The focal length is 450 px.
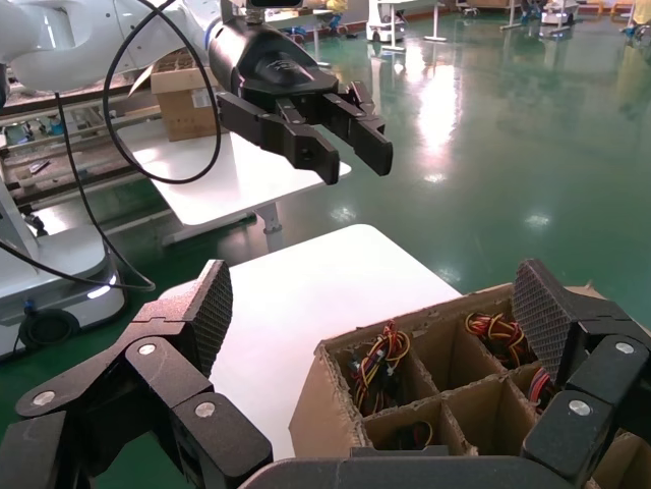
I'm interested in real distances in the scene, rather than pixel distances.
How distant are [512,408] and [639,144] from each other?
3175 mm

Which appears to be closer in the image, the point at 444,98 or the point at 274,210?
the point at 274,210

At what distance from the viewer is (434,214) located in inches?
92.38

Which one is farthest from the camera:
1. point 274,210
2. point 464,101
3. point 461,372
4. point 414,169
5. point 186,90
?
point 464,101

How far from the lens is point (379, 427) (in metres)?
0.416

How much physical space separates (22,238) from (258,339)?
1.184 m

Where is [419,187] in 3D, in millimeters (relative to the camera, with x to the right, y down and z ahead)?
(557, -332, 2603)

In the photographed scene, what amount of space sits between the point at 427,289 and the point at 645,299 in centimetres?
129.9

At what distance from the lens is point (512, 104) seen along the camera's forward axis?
3687 millimetres

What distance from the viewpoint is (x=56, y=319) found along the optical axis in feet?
5.514

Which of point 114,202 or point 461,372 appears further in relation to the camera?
point 114,202

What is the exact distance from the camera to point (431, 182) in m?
2.639

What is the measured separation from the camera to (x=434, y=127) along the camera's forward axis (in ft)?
11.020

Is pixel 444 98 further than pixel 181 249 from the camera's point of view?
Yes

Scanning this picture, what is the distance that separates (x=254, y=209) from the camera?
1318 mm

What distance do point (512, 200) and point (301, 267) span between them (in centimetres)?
176.3

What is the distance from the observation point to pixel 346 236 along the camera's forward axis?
3.689 feet

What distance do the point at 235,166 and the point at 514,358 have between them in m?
1.273

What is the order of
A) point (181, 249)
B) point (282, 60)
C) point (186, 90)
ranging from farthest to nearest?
point (181, 249) → point (186, 90) → point (282, 60)

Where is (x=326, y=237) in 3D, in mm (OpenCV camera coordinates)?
(2, -16, 1139)

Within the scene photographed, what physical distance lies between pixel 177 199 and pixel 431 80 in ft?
12.075

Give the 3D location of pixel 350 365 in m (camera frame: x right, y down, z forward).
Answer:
(0.027, 0.130, 0.475)

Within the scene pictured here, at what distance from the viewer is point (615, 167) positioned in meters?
2.603
